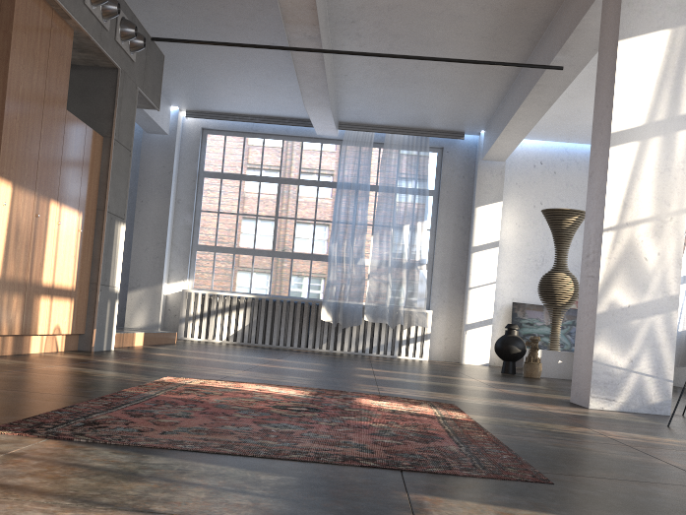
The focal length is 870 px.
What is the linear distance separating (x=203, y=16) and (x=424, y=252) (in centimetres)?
608

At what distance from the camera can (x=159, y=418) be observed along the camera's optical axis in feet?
11.1

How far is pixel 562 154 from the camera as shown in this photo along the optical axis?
15.4m

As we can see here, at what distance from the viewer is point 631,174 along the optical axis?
640cm

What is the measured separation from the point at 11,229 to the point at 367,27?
5.45m

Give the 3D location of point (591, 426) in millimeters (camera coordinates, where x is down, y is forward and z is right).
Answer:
(935, 4775, 1370)

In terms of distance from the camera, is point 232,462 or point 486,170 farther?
point 486,170

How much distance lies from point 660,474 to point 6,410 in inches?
96.4

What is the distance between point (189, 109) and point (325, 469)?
43.8 ft

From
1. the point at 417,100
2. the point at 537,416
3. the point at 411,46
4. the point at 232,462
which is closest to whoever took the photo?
the point at 232,462

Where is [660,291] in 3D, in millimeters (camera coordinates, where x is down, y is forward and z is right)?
(251, 6323, 2303)

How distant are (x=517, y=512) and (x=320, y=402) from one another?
257cm

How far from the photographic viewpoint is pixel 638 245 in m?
6.35

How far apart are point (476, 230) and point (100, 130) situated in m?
8.05

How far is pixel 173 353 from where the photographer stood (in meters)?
9.37

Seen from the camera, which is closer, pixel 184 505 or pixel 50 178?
pixel 184 505

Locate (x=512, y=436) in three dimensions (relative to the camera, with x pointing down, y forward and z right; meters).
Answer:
(0.81, 3.92, 0.77)

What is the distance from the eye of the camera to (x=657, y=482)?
9.51 feet

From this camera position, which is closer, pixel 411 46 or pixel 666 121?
pixel 666 121

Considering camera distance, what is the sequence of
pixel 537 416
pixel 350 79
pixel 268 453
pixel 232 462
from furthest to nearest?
pixel 350 79, pixel 537 416, pixel 268 453, pixel 232 462

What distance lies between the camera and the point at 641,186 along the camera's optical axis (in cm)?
639

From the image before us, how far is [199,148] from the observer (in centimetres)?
1553

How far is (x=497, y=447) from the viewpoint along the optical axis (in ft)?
11.3
